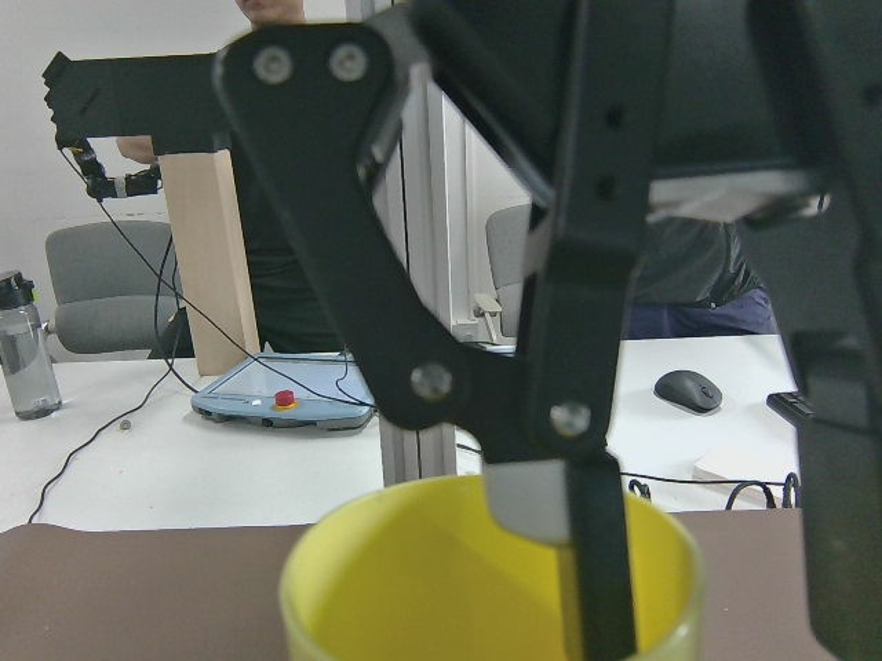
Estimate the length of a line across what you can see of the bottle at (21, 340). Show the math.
Physical size ≈ 23.6 cm
Endpoints: (5, 273), (39, 416)
Size in the image = √((39 − 5)² + (416 − 273)²) = 147 px
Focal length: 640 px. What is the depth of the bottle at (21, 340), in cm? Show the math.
Depth = focal length × physical size / size in the image = 640 × 23.6 / 147 = 102.7 cm
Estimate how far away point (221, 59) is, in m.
0.109
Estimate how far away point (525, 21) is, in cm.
10.3
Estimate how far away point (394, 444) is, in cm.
51.8
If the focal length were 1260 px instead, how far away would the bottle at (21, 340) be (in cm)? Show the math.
Depth = focal length × physical size / size in the image = 1260 × 23.6 / 147 = 202.3 cm
